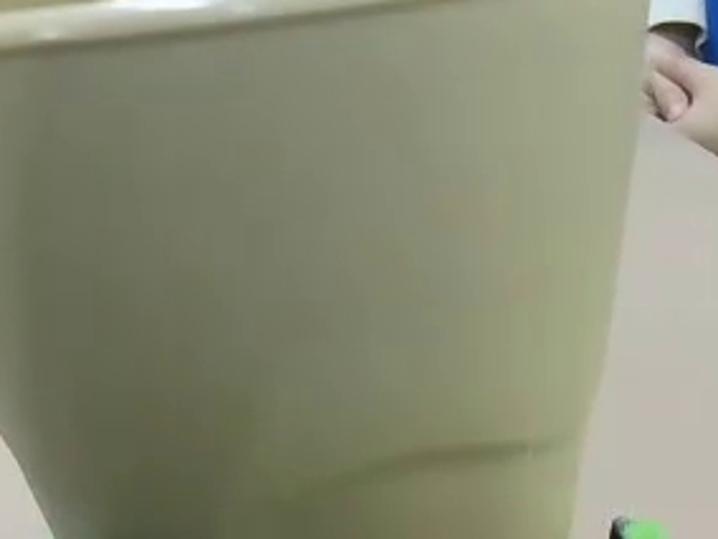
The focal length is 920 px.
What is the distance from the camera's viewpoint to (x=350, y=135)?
0.057m

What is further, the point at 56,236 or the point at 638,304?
the point at 638,304

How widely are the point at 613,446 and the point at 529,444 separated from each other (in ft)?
0.580

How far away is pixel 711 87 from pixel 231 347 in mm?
539

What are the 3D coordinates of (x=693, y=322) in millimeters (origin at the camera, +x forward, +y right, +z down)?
(290, 111, 17)

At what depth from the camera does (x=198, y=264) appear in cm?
6.1

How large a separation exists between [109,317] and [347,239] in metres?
0.018

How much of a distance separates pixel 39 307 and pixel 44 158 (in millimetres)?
14

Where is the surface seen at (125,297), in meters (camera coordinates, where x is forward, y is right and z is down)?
(0.063, -0.016, 0.002)

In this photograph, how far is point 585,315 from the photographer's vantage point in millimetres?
77

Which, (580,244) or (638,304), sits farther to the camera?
(638,304)

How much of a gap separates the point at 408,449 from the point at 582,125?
29mm

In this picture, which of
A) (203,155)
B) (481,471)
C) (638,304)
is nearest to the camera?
(203,155)

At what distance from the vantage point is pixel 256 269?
61mm

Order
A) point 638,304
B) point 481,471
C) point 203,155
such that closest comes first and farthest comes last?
point 203,155
point 481,471
point 638,304

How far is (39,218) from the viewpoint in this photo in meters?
0.060

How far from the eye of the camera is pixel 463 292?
0.216ft

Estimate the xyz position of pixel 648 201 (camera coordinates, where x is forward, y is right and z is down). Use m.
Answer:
(0.369, 0.120, -0.029)

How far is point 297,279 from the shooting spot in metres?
0.062

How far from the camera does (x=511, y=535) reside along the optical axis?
3.36 inches

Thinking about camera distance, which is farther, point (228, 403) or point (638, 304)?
point (638, 304)

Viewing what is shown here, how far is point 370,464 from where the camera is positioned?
2.85 inches
